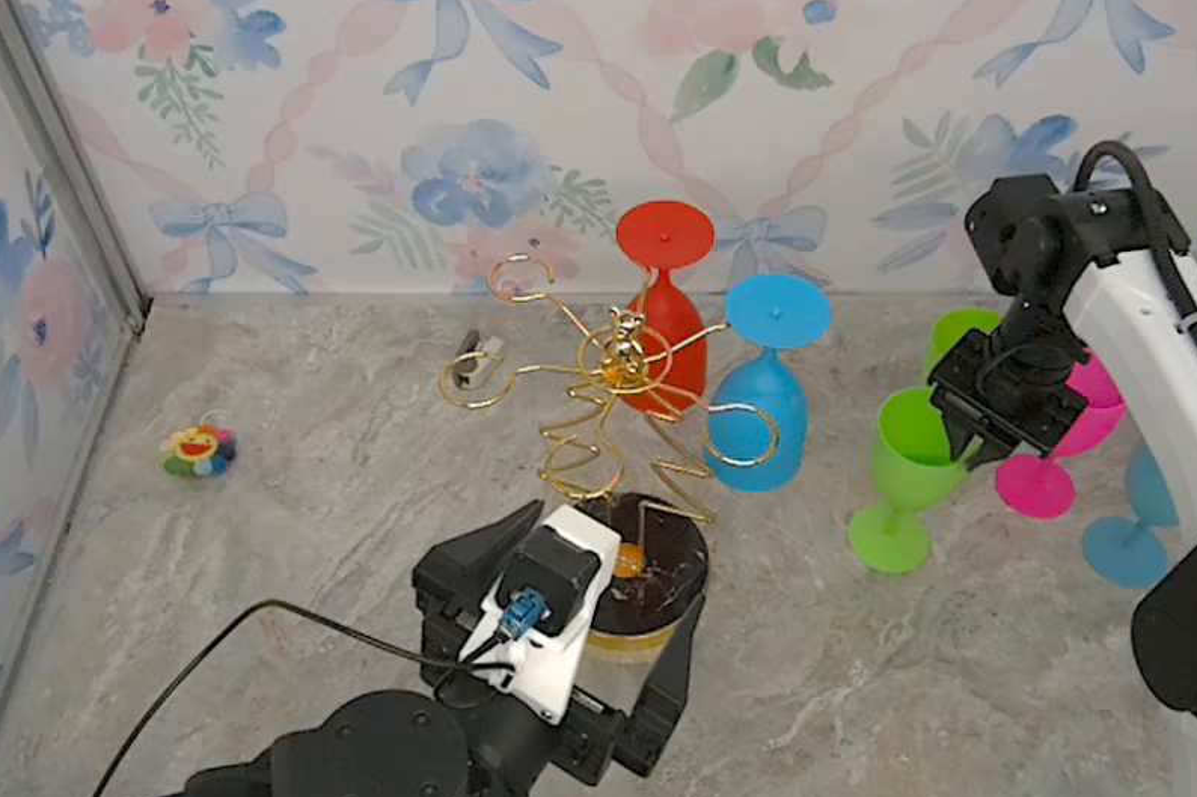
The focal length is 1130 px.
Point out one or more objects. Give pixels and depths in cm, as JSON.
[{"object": "red wine glass", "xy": [661, 237], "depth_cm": 86.0}, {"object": "colourful small toy", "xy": [198, 452], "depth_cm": 108.9}]
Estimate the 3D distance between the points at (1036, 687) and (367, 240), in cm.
79.3
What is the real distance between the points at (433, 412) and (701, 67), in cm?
42.6
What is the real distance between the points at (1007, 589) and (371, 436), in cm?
62.1
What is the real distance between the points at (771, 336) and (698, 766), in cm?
35.8
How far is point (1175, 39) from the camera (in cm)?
103.0
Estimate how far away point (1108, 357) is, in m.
0.66
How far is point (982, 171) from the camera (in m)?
1.14
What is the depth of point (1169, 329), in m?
0.63
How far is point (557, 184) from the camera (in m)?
1.16
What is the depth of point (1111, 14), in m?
1.01
